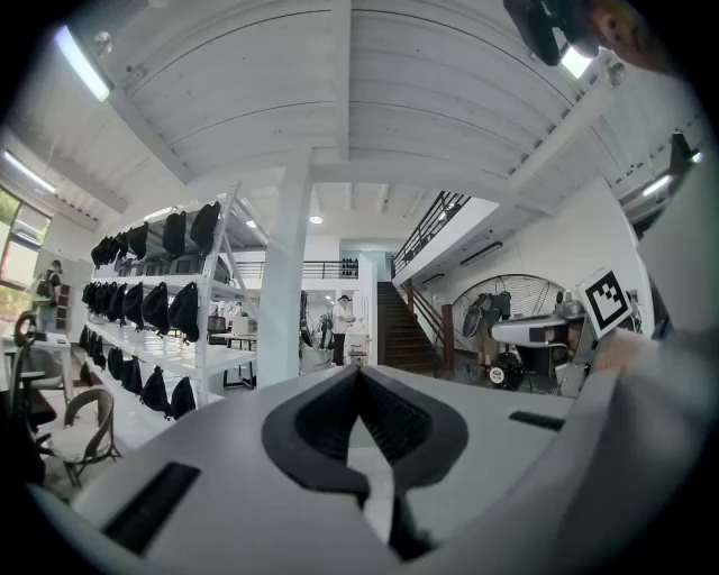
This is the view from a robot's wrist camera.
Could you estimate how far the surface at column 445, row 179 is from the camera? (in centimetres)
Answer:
144.2 centimetres.
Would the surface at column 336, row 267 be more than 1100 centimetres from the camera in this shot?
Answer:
No.
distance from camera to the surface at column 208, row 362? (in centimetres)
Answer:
65.7 centimetres.
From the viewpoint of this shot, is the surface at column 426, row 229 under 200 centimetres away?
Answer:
No.
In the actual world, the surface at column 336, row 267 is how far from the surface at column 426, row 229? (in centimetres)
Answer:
383.9 centimetres.
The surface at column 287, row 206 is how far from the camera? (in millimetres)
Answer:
1176 millimetres.
